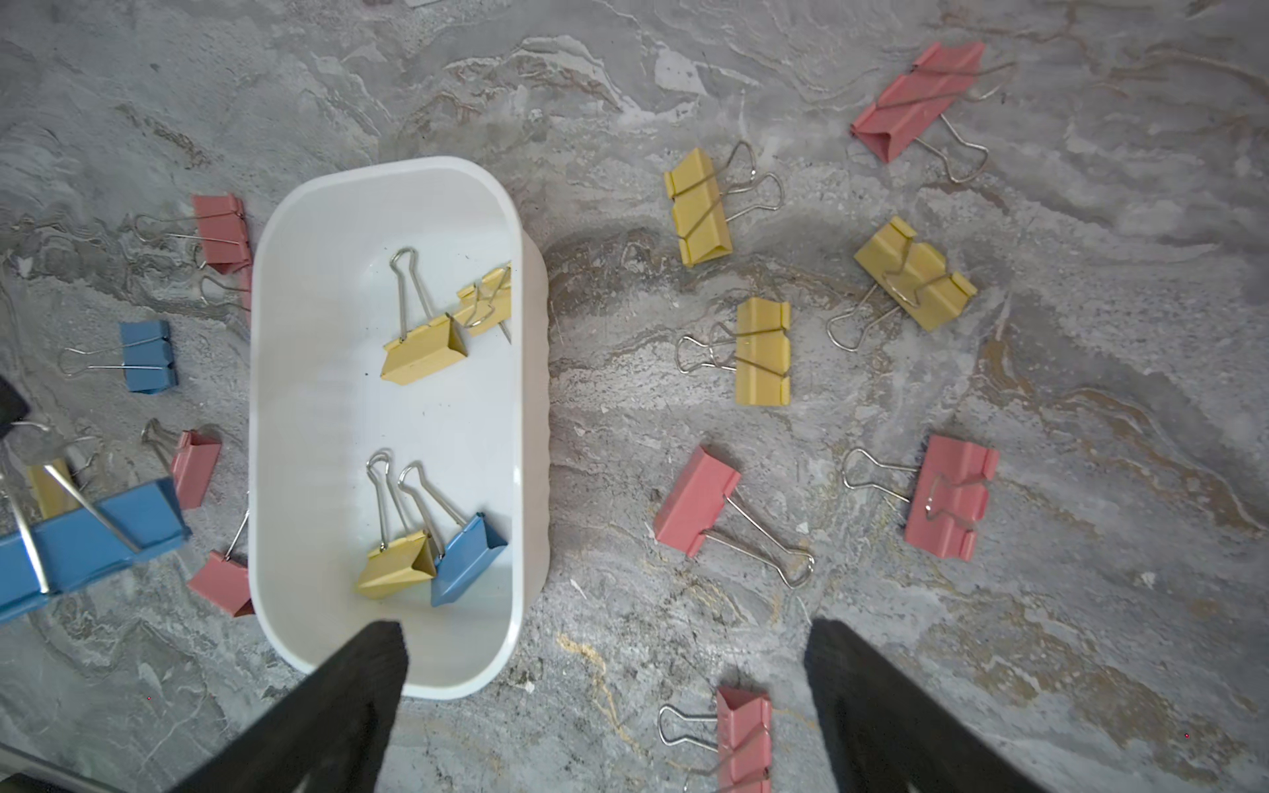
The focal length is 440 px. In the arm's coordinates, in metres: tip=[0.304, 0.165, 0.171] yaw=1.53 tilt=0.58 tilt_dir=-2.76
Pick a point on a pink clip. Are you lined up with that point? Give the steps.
Pink clip: at (745, 727)
Going straight down, the gripper lands at: (681, 512)
Error right in the picture ≈ 0.031 m
Error up in the picture ≈ -0.100 m
Picture right, in the arm's axes = (cos(yaw), sin(yaw)) = (cos(1.53), sin(1.53)) = (0.041, 0.999)
Picture up, in the arm's axes = (-sin(yaw), cos(yaw)) = (-0.999, 0.041)
Move = error right * picture right + error up * picture up = 0.031 * (0.041, 0.999) + (-0.100) * (-0.999, 0.041) = (0.101, 0.027) m
Target = tip + move = (0.304, 0.165) + (0.101, 0.027) = (0.405, 0.192) m
Length of the move = sqrt(0.101^2 + 0.027^2) = 0.105 m
Lined up (within 0.02 m)? 0.105 >= 0.02, so no
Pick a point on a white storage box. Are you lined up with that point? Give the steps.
White storage box: at (324, 412)
Going straight down, the gripper lands at: (681, 512)
Error right in the picture ≈ -0.223 m
Error up in the picture ≈ 0.048 m
Picture right, in the arm's axes = (cos(yaw), sin(yaw)) = (cos(1.53), sin(1.53)) = (0.041, 0.999)
Picture up, in the arm's axes = (-sin(yaw), cos(yaw)) = (-0.999, 0.041)
Move = error right * picture right + error up * picture up = -0.223 * (0.041, 0.999) + 0.048 * (-0.999, 0.041) = (-0.057, -0.221) m
Target = tip + move = (0.304, 0.165) + (-0.057, -0.221) = (0.247, -0.056) m
Length of the move = sqrt((-0.057)^2 + (-0.221)^2) = 0.228 m
Lined up (within 0.02 m)? 0.228 >= 0.02, so no
